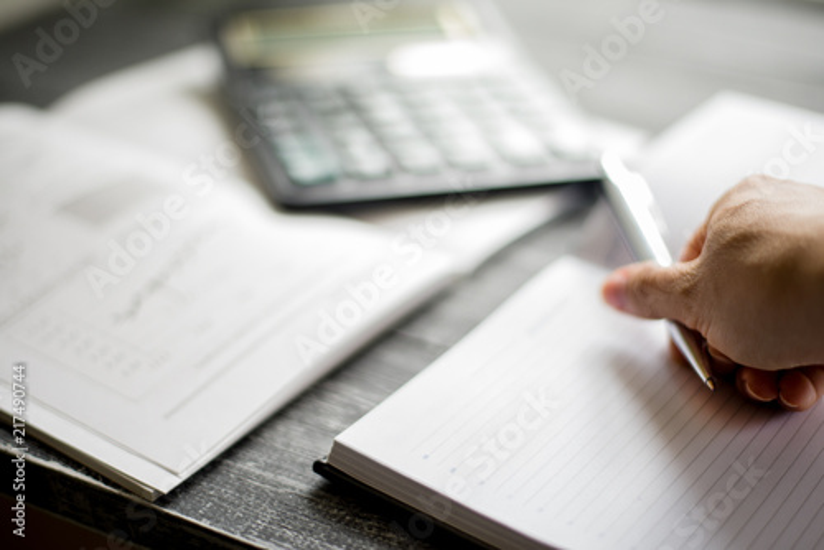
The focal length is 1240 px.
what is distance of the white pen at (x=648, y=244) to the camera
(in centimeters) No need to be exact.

49 centimeters

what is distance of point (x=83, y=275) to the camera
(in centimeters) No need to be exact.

51 centimeters

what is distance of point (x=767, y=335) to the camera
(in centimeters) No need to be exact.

43 centimeters

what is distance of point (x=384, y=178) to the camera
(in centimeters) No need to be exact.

57 centimeters

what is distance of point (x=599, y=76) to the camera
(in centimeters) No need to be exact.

70 centimeters

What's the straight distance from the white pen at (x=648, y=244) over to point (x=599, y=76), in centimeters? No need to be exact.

24 centimeters

